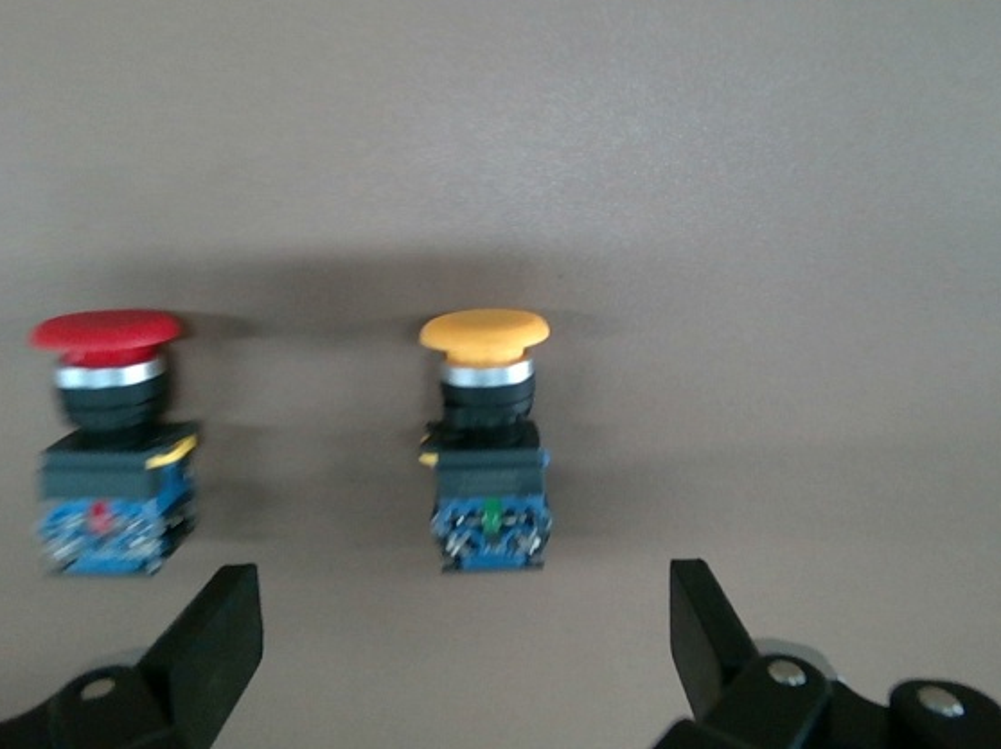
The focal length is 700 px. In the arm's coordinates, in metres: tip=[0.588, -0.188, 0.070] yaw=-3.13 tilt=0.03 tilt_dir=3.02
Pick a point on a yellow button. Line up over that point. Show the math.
Yellow button: pixel (477, 336)
Going straight down, the gripper lands at: (468, 493)
Gap right in the image ≈ 0.004 m
Gap up in the image ≈ 0.048 m
Image right, in the arm's axes = (cos(yaw), sin(yaw)) = (cos(-3.13), sin(-3.13)) = (-1.000, -0.012)
Image up, in the arm's axes = (-sin(yaw), cos(yaw)) = (0.012, -1.000)
Move = gap right · image right + gap up · image up = 0.004 · (-1.000, -0.012) + 0.048 · (0.012, -1.000) = (-0.003, -0.048) m
Goal = tip + move = (0.588, -0.188) + (-0.003, -0.048) = (0.585, -0.236) m
Distance to move = √((-0.003)² + (-0.048)²) = 0.048 m
Lined up before moving (within 0.02 m)? 0.048 ≥ 0.02, so no
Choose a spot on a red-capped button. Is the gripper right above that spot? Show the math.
Red-capped button: pixel (114, 336)
Going straight down, the gripper lands at: (468, 493)
Gap right in the image ≈ -0.103 m
Gap up in the image ≈ 0.051 m
Image right, in the arm's axes = (cos(yaw), sin(yaw)) = (cos(-3.13), sin(-3.13)) = (-1.000, -0.012)
Image up, in the arm's axes = (-sin(yaw), cos(yaw)) = (0.012, -1.000)
Move = gap right · image right + gap up · image up = -0.103 · (-1.000, -0.012) + 0.051 · (0.012, -1.000) = (0.104, -0.050) m
Goal = tip + move = (0.588, -0.188) + (0.104, -0.050) = (0.692, -0.238) m
Distance to move = √(0.104² + (-0.050)²) = 0.115 m
Lined up (within 0.02 m)? 0.115 ≥ 0.02, so no
